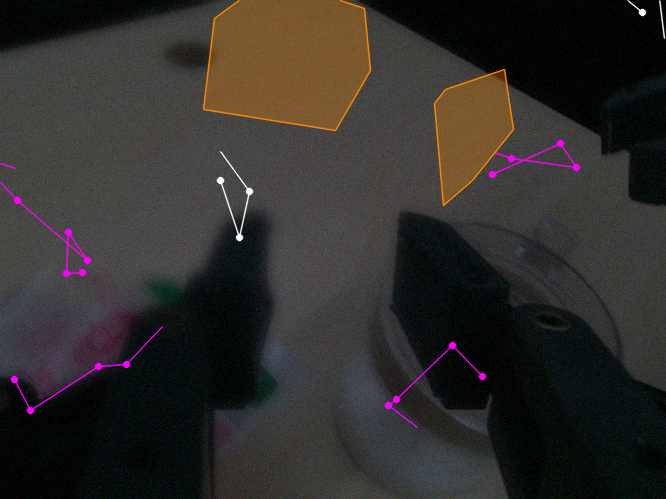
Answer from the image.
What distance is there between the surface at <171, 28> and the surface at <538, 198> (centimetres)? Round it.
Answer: It's about 38 centimeters.
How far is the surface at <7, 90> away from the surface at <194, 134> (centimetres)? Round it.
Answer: Just about 16 centimeters.
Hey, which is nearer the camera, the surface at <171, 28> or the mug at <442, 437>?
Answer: The mug at <442, 437> sits closer.
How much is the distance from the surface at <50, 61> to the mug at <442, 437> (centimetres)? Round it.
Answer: Roughly 43 centimeters.
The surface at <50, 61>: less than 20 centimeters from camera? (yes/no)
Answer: no
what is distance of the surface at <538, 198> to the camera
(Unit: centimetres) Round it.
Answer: It's 37 centimeters away.
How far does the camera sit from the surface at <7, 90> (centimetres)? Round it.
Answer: The camera is 34 centimeters from the surface at <7, 90>.
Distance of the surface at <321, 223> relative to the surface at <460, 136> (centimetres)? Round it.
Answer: Roughly 18 centimeters in a straight line.
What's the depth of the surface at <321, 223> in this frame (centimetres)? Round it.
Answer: I'd estimate 31 centimeters.
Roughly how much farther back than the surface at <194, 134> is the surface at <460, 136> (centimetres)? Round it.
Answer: Roughly 6 centimeters farther from the camera.
